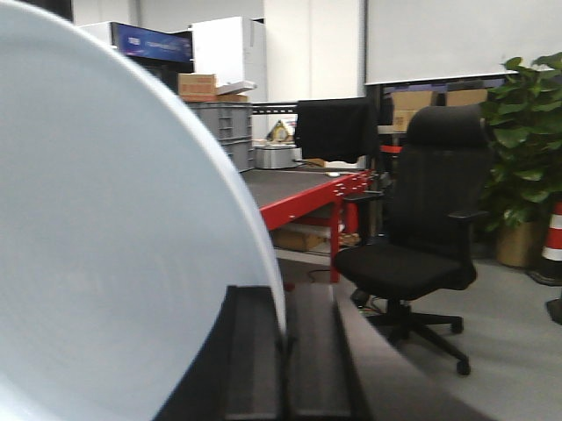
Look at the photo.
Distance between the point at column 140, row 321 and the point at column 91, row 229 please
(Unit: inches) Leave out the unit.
1.3
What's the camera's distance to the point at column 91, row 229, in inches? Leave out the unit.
5.6
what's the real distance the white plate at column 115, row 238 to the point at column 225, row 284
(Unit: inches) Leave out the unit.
1.6
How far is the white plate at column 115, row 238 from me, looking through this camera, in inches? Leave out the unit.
5.5
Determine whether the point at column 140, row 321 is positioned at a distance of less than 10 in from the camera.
Yes.
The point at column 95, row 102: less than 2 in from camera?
No.
